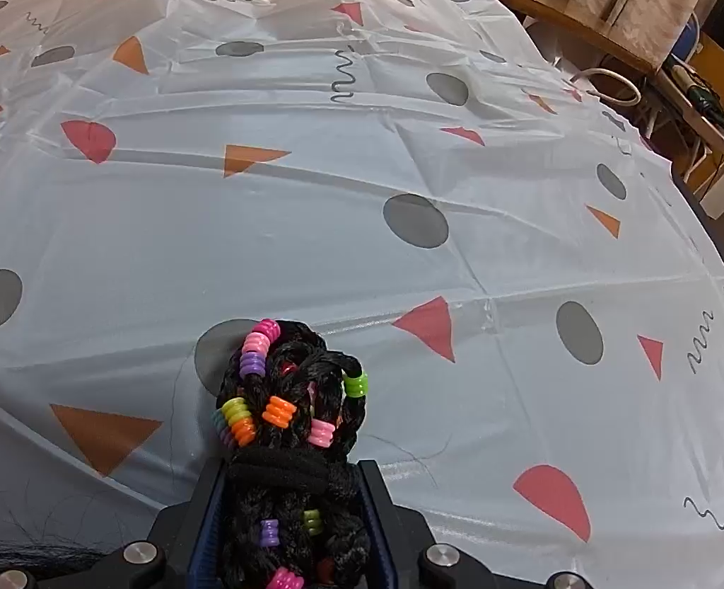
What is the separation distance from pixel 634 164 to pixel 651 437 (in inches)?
10.05

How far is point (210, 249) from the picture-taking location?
0.507ft

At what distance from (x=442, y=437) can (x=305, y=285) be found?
7.2 centimetres

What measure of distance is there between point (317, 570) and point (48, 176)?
0.617ft

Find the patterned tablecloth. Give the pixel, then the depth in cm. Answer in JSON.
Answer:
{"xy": [371, 202], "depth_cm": 19.1}

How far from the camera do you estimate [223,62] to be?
0.23 meters

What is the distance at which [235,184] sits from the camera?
0.18 meters

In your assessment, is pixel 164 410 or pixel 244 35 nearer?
pixel 164 410

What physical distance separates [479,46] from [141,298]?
0.40 metres

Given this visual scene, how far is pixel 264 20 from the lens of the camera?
261mm

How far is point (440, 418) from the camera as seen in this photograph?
14.2 centimetres

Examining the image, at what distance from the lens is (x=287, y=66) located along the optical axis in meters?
0.24

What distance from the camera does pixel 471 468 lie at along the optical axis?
135 millimetres

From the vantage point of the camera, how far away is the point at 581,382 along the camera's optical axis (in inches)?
6.71

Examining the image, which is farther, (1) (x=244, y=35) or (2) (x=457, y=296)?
(1) (x=244, y=35)

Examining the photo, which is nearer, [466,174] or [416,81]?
[466,174]

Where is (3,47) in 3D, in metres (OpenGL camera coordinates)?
(-0.265, 0.214, -0.214)

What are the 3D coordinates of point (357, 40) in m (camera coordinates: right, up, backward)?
(0.004, 0.173, -0.260)
